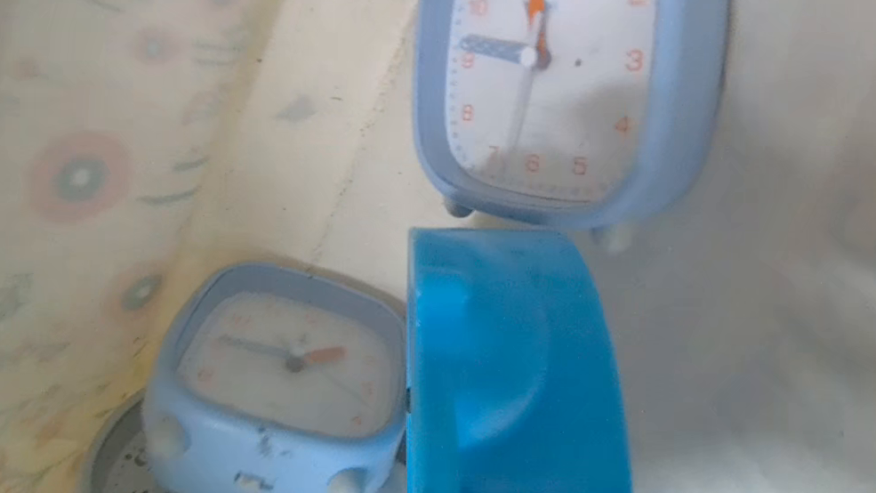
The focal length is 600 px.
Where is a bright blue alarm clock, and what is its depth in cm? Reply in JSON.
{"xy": [574, 11], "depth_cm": 17.7}
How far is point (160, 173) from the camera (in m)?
0.210
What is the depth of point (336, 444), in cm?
19.0
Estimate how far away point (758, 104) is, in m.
0.171
